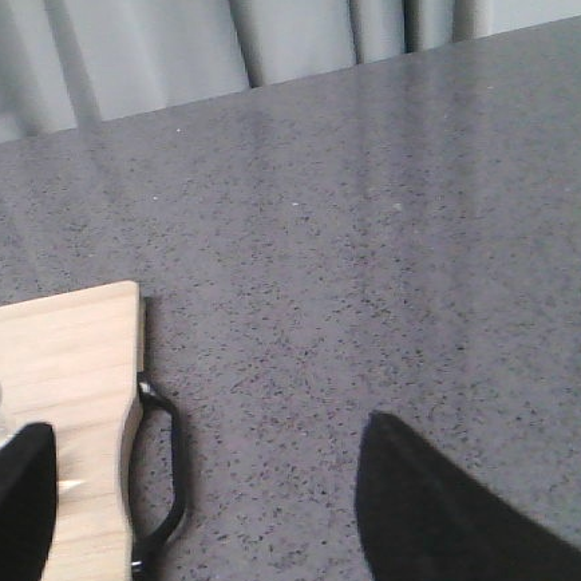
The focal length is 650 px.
Operator: Say the move that gets the fingers lined up with the black handle. Use a full sentence.
Robot: Lining up the fingers on the black handle means moving them 25 mm to the left and 119 mm down.
Operator: With 200 mm more along my pointing direction, would I still be short of the black handle? Write 1 for yes and 0 for no.
Robot: 0
